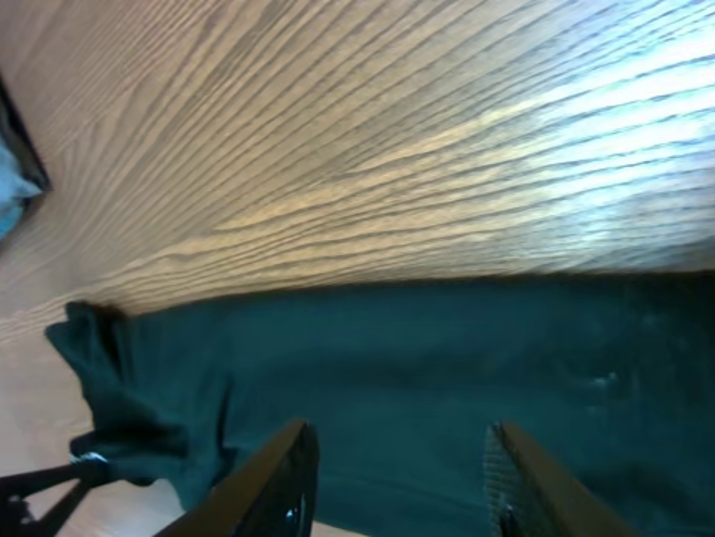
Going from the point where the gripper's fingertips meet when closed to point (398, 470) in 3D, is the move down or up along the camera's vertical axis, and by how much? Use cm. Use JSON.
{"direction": "down", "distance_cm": 8.4}

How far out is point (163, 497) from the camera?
0.58m

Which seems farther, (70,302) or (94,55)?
(70,302)

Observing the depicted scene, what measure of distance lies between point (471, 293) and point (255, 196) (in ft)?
0.53

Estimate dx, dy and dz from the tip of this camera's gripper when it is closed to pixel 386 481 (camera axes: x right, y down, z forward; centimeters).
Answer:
(1.0, 9.4, 19.7)

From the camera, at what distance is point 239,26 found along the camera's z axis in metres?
0.29

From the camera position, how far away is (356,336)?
28.8cm

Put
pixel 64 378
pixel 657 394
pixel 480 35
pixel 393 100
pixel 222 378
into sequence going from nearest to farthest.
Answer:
pixel 657 394 → pixel 480 35 → pixel 393 100 → pixel 222 378 → pixel 64 378

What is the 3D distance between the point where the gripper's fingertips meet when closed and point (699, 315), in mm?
139

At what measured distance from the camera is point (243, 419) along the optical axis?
0.38 metres

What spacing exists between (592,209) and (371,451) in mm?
191

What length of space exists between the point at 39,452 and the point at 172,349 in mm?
631

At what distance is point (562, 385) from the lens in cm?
20.7

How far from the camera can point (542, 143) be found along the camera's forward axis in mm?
198

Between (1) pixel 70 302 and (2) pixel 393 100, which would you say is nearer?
(2) pixel 393 100

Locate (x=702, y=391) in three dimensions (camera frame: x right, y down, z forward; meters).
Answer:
(0.131, 0.047, 0.171)

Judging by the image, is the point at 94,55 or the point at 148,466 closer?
the point at 94,55

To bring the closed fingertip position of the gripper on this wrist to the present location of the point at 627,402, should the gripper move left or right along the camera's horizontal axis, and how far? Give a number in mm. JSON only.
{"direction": "right", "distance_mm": 104}

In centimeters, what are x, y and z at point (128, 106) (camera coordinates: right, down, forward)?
(-17.5, -12.5, 38.7)

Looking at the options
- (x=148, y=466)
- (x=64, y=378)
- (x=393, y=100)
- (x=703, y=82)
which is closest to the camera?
(x=703, y=82)

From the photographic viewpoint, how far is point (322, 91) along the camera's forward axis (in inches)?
10.42

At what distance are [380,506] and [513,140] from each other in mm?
234

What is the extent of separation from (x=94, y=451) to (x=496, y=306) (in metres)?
0.43

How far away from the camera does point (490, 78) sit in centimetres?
20.5

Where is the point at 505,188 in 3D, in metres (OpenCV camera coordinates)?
(0.068, -0.036, 0.214)

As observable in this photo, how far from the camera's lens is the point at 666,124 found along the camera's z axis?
0.551ft

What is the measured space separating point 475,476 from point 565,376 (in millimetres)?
80
